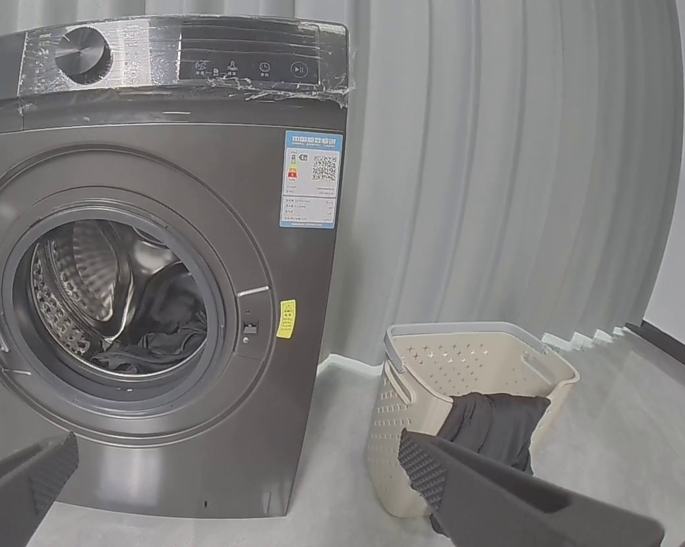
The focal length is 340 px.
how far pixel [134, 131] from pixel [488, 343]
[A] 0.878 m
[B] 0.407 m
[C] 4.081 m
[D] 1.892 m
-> A
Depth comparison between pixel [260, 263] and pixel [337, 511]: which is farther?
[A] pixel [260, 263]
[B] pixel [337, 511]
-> B
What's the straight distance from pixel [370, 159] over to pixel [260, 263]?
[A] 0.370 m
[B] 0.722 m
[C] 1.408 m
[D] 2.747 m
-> B
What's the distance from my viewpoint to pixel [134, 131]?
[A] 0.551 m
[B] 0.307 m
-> B
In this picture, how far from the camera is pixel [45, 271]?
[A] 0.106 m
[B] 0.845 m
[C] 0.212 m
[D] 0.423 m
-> D
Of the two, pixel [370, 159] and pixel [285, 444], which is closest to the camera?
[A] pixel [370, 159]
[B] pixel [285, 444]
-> B
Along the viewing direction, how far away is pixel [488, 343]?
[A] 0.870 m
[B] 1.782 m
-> A
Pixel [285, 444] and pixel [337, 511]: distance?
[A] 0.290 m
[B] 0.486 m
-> A
